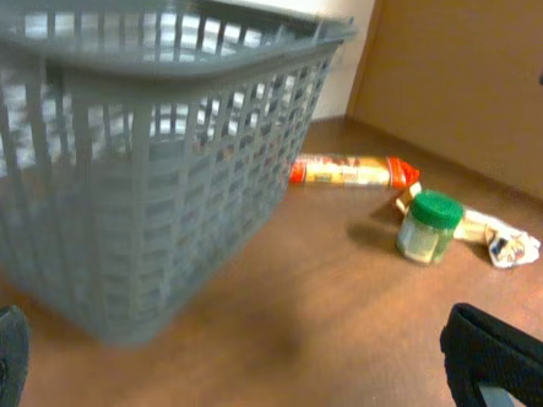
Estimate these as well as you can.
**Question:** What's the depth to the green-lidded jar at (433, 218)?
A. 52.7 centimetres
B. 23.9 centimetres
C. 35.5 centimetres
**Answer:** A. 52.7 centimetres

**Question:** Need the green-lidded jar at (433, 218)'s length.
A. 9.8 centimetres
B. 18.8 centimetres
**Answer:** A. 9.8 centimetres

